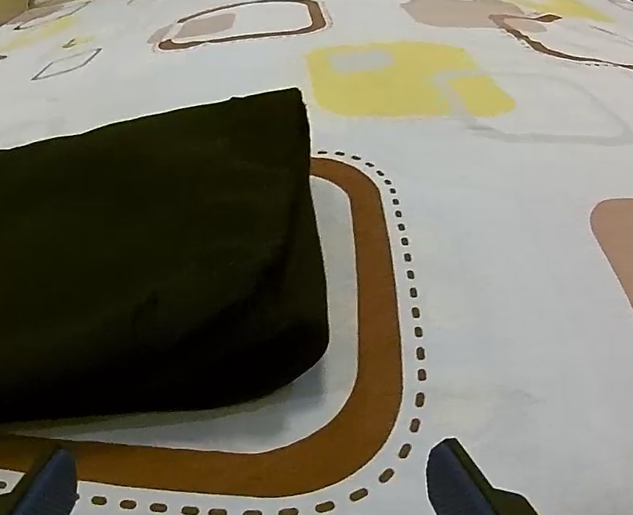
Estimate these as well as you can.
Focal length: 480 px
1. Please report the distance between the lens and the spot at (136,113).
0.42 metres
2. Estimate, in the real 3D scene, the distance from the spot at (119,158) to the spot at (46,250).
0.06 metres
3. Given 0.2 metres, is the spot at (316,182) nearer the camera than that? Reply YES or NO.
NO
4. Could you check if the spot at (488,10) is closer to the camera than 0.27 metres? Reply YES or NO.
NO
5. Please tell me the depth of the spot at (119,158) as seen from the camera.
0.23 metres
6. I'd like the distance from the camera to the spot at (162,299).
0.17 metres
